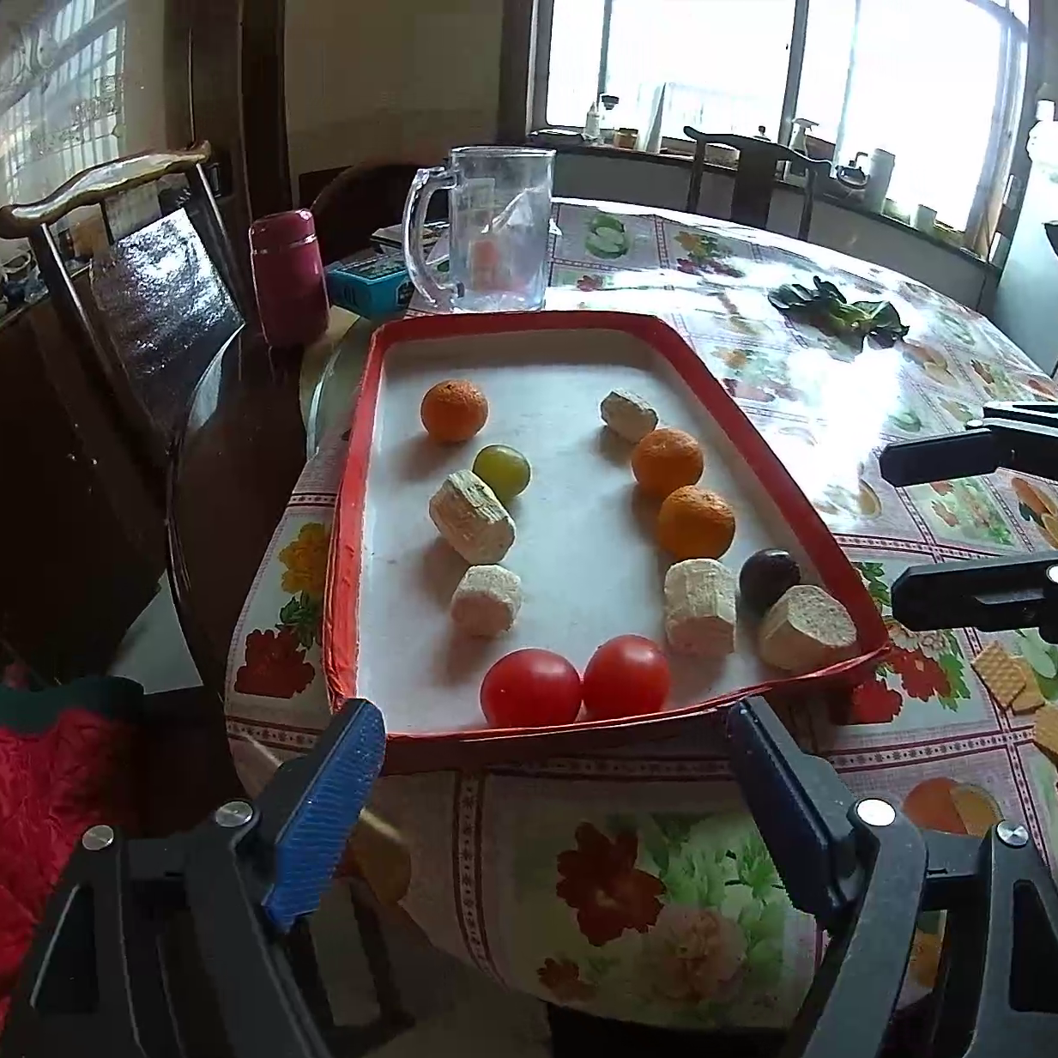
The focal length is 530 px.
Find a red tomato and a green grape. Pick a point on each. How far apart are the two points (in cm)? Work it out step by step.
Red tomato: pixel (529, 687), depth ≈ 16.1 cm
Green grape: pixel (501, 466), depth ≈ 24.3 cm
Offset across the image ≈ 8.5 cm
Depth offset = 24.3 - 16.1 = 8.2 cm
Distance = sqrt(offset across the image^2 + depth offset^2) = sqrt(8.5^2 + 8.2^2) = 11.8 cm
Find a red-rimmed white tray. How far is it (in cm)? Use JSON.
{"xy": [587, 559], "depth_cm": 23.4}
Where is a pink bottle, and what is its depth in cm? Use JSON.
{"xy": [287, 265], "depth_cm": 38.9}
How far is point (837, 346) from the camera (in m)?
0.449
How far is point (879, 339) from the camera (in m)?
0.480
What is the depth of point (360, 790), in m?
0.098
